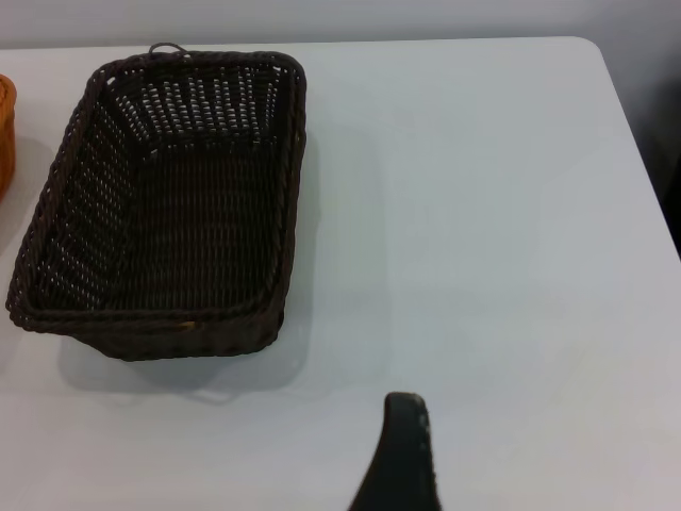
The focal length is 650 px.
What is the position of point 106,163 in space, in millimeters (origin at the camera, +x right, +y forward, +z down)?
(-204, 584, -88)

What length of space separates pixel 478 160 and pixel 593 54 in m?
0.213

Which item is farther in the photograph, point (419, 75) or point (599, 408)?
point (419, 75)

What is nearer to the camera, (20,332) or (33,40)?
(20,332)

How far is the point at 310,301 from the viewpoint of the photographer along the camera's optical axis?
549 millimetres

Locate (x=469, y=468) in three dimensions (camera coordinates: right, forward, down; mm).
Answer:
(98, 472, 151)

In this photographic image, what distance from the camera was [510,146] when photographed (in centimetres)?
64.7

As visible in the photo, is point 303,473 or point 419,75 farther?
point 419,75

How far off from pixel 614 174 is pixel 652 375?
0.209 metres

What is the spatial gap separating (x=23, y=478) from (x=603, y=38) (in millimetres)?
771

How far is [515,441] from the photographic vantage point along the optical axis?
48.2 cm

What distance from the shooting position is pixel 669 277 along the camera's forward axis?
55.8cm

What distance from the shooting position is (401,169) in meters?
0.631

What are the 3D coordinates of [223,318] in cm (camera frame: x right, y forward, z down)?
(-7.5, 43.9, 3.9)

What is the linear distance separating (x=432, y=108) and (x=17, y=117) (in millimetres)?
439

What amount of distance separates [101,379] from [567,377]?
0.365 m

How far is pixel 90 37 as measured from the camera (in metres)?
0.784

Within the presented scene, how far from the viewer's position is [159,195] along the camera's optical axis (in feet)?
2.012

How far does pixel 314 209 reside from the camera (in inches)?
23.81

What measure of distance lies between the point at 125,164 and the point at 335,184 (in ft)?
0.656

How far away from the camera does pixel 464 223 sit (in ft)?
1.949
